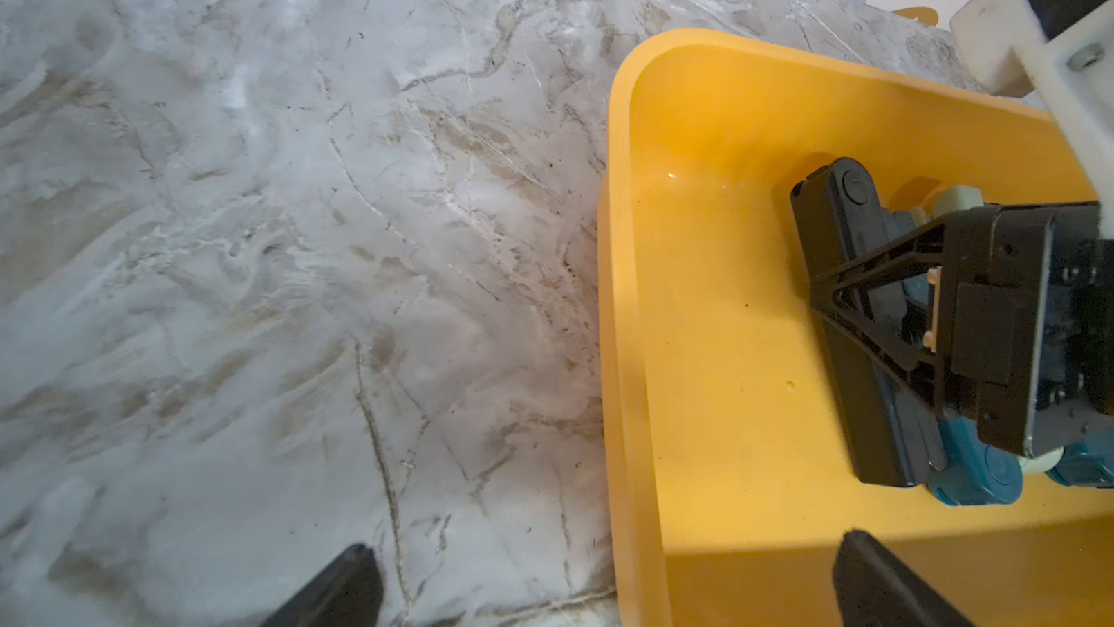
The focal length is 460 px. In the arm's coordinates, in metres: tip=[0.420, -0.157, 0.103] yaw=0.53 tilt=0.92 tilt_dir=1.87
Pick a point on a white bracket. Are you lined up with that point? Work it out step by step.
White bracket: at (1106, 92)
Where the gripper would land if it went straight down: (530, 546)
Offset right in the picture ≈ 0.124 m
Offset up in the picture ≈ 0.105 m
Picture right, in the arm's axes = (cos(yaw), sin(yaw)) = (cos(0.53), sin(0.53)) = (0.863, 0.506)
Picture up, in the arm's axes = (-sin(yaw), cos(yaw)) = (-0.506, 0.863)
Move = offset right × picture right + offset up × picture up = 0.124 × (0.863, 0.506) + 0.105 × (-0.506, 0.863) = (0.054, 0.153) m
Target = tip + move = (0.420, -0.157) + (0.054, 0.153) = (0.474, -0.004) m
Length of the move = √(0.054² + 0.153²) = 0.162 m
Lined up (within 0.02 m)? 0.162 ≥ 0.02, so no
